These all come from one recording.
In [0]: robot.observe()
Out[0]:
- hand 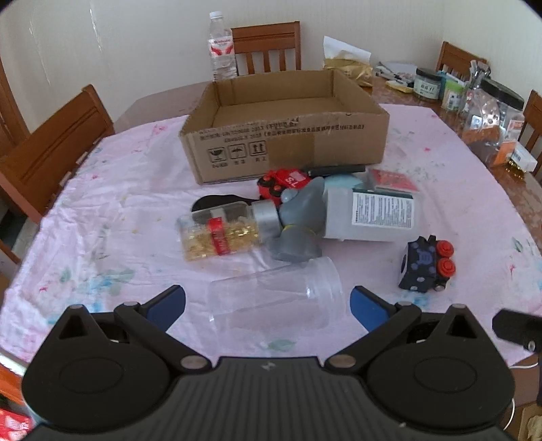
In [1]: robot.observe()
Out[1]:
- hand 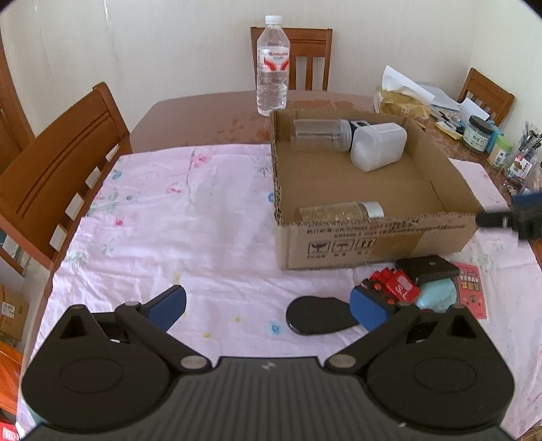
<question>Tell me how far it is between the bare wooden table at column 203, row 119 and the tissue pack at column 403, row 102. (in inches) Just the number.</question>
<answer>18.1</answer>
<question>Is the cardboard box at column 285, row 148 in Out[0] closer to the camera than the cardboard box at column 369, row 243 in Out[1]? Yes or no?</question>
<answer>No</answer>
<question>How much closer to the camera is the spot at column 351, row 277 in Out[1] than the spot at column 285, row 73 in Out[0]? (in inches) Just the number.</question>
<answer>6.4</answer>
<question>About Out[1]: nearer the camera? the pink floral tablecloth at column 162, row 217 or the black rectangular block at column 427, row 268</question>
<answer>black rectangular block</answer>
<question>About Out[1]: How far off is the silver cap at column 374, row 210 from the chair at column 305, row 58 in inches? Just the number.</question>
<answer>43.7</answer>
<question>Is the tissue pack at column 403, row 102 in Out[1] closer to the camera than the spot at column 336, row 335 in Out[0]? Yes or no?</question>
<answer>No</answer>
